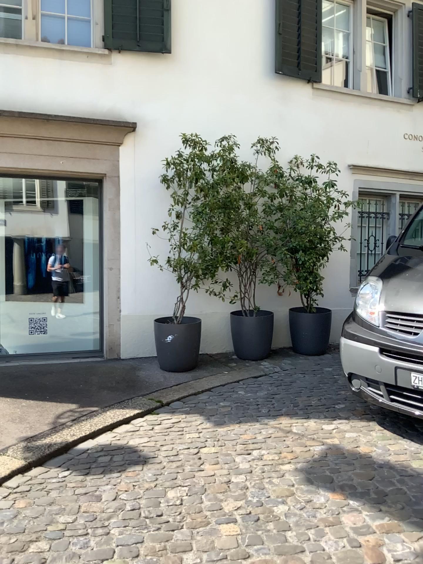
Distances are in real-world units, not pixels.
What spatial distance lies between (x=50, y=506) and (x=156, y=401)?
65.6 inches

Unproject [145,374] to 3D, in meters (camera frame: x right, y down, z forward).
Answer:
(-0.70, 0.98, 4.89)

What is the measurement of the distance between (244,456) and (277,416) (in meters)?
0.78

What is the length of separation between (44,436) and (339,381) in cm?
276

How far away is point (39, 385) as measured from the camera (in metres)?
4.52

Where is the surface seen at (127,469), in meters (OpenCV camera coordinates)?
(-0.52, 1.17, 2.91)

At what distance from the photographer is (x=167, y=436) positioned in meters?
3.41

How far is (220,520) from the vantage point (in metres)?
2.34

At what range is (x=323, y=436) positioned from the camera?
3330mm

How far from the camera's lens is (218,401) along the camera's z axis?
4145 millimetres

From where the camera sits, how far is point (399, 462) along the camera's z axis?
290 centimetres

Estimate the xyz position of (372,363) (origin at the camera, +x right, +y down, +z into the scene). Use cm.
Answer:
(117, 61, 343)

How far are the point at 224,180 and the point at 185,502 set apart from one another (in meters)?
3.31

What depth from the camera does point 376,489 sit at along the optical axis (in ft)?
8.46

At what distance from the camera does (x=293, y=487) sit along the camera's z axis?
8.63 ft

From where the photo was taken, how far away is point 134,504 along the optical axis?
98.7 inches
